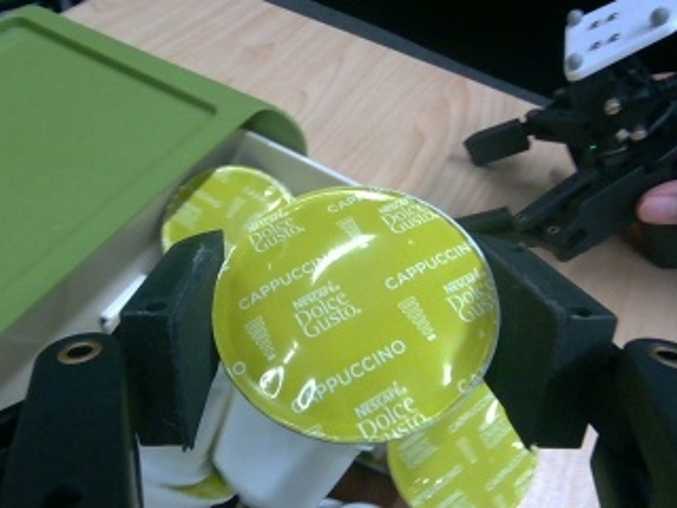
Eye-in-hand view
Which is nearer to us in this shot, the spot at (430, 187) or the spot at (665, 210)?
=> spot at (665, 210)
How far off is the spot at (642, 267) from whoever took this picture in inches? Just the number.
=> 12.1
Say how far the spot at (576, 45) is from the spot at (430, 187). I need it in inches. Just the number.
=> 4.9
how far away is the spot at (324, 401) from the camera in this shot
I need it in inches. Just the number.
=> 2.8
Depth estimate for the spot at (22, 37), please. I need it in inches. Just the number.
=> 7.0
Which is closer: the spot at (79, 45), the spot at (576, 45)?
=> spot at (79, 45)
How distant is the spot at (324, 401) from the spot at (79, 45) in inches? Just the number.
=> 7.0
